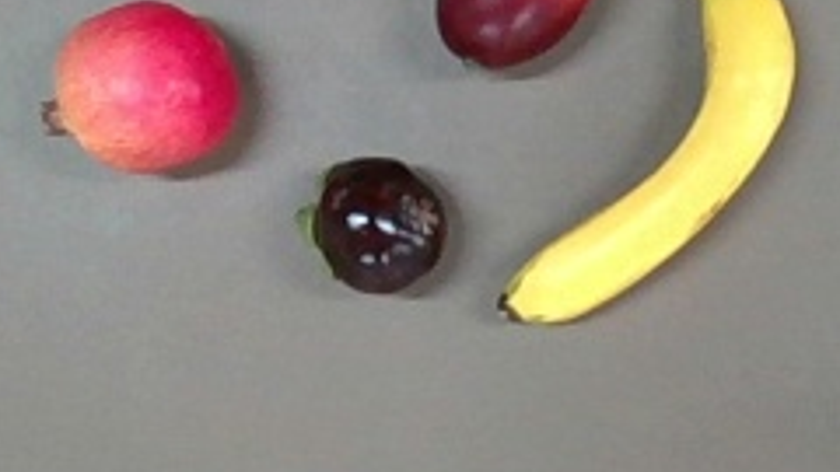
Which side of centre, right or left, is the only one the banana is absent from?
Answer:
left
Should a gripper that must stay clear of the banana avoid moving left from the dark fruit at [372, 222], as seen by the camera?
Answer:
no
